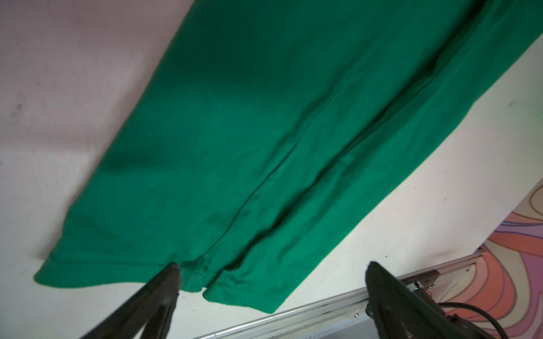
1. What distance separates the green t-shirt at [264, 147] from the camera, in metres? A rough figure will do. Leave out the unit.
0.14
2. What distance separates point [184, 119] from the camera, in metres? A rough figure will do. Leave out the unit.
0.11
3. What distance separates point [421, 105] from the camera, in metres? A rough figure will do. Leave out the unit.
0.16
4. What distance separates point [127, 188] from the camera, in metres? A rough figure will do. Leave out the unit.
0.12
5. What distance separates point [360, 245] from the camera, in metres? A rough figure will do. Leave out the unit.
0.27
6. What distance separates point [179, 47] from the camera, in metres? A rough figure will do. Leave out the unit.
0.10
